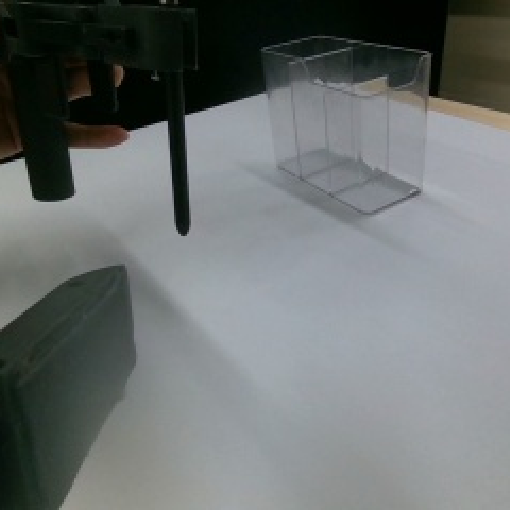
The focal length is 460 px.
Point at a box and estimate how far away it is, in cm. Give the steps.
Location: (370, 75)
Endpoints: (337, 197), (347, 42)
Apparent size = √((347 - 337)² + (197 - 42)²) = 155 px
Physical size ≈ 12.0 cm
Depth = focal length × physical size / apparent size = 460 × 12.0 / 155 = 35.6 cm
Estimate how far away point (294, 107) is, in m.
0.347
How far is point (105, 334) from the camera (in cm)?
7.0
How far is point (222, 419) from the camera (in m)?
0.198
